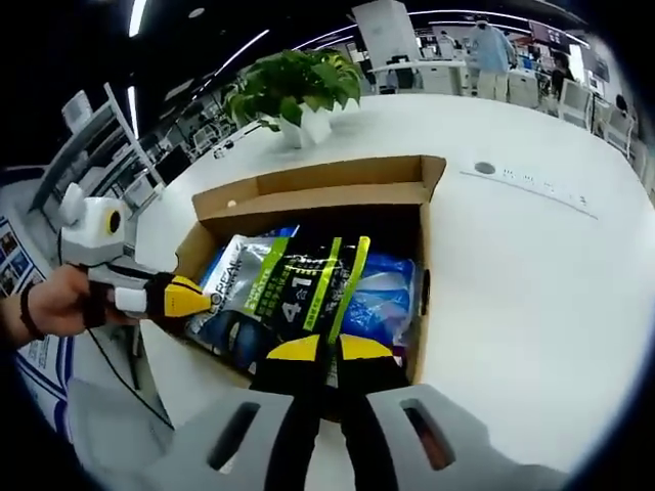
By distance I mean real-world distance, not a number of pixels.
Distance (the spot at pixel 222,244, the spot at pixel 270,273)	169 mm.
closest between the spot at pixel 466,230 and the spot at pixel 222,244	The spot at pixel 466,230.
the spot at pixel 270,273 camera depth	173 mm.
the spot at pixel 466,230 to the spot at pixel 190,92 straight line	6463 mm.
the spot at pixel 373,59 depth estimate	3515 mm.
the spot at pixel 309,348 distance from the spot at pixel 265,61	524 mm.
lens-to-spot at pixel 190,92 distance	3739 mm.
